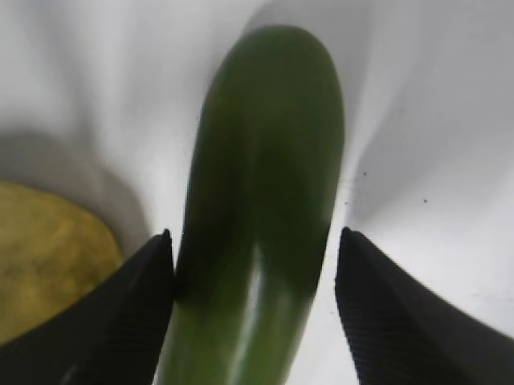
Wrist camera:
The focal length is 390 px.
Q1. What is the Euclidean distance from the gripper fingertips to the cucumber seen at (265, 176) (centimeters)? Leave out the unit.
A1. 3.6

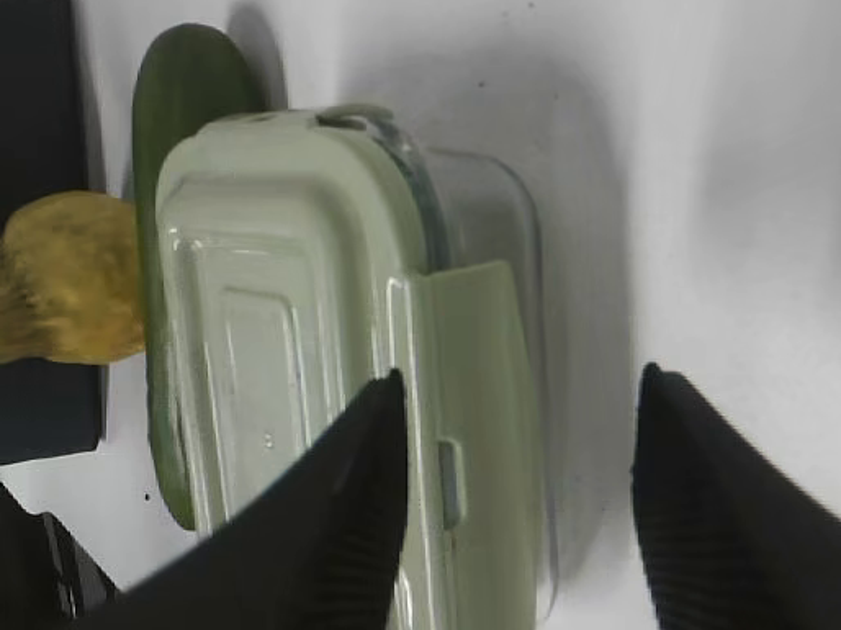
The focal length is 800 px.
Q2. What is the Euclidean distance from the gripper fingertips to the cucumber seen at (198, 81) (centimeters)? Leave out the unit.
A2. 17.8

